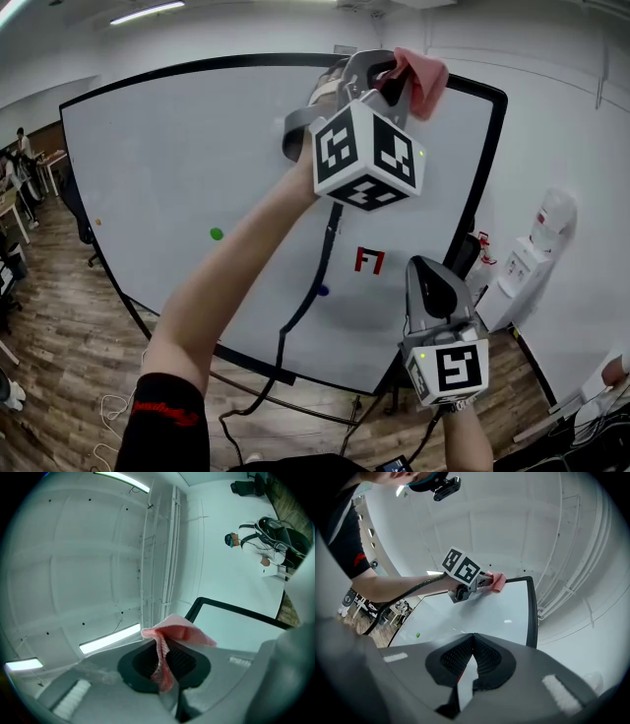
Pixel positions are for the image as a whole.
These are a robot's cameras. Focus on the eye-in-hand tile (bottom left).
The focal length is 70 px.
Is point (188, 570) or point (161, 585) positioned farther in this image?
point (161, 585)

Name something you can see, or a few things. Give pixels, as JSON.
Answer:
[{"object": "cloth", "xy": [171, 631]}]

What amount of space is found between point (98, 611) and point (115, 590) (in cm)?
68.8

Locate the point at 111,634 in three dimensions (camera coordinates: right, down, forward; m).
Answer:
(-0.823, 0.578, 1.067)

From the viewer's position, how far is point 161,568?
201.4 centimetres

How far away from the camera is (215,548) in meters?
1.20

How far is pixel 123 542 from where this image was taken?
154.1cm

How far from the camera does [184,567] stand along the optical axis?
1.84 m

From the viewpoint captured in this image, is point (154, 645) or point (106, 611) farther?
point (106, 611)

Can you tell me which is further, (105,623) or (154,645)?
(105,623)

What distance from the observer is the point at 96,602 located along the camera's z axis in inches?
58.74

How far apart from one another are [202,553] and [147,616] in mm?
2374

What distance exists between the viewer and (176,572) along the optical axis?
6.722ft

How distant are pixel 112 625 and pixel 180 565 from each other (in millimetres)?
2562

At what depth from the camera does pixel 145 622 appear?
8.206 feet

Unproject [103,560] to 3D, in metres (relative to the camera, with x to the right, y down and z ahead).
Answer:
(-1.331, -0.946, 1.383)

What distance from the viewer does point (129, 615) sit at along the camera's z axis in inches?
87.35

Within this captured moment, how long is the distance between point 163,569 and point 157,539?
986 millimetres
